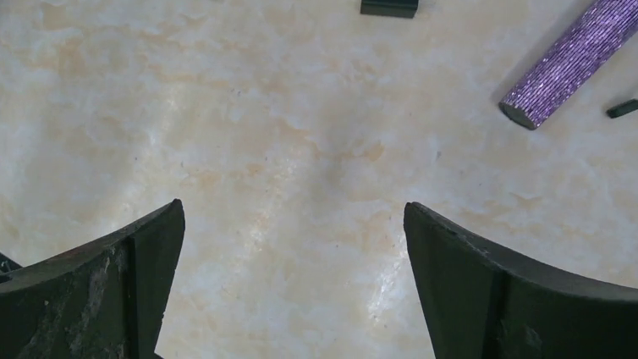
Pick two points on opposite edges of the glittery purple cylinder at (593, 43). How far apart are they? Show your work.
Physical span: about 3.9 cm
Opposite edges: (572, 24), (609, 58)
Span in pixels = sqrt((609 - 572)^2 + (58 - 24)^2) = 50 px
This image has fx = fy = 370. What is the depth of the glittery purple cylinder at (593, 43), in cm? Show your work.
Distance = focal length * physical span / span in pixels = 370 * 3.9 / 50 = 28.9 cm
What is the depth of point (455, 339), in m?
0.100
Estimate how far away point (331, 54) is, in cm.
34.0
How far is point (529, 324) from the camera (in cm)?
6.8
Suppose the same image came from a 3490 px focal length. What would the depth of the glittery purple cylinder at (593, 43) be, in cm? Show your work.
Distance = focal length * physical span / span in pixels = 3490 * 3.9 / 50 = 272.2 cm
